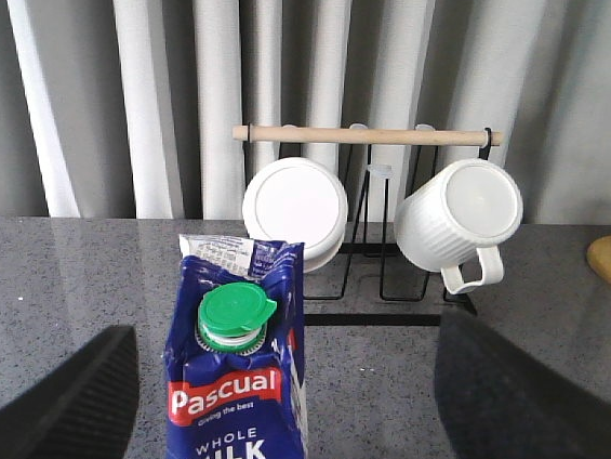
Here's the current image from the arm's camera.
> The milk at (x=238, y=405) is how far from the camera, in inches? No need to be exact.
9
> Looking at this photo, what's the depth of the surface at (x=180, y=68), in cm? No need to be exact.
59
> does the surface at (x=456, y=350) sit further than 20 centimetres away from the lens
no
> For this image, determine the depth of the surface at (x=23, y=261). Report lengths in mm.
576
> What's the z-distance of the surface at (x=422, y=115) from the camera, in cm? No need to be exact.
64
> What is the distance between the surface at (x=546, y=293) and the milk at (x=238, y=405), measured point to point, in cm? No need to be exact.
45
